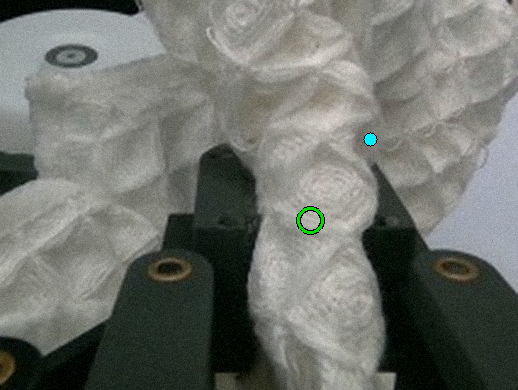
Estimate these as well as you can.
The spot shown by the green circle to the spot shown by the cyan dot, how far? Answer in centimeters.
I get 1.9 centimetres.
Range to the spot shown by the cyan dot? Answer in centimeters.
The depth is 8.6 centimetres.
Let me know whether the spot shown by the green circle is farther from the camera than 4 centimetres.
yes
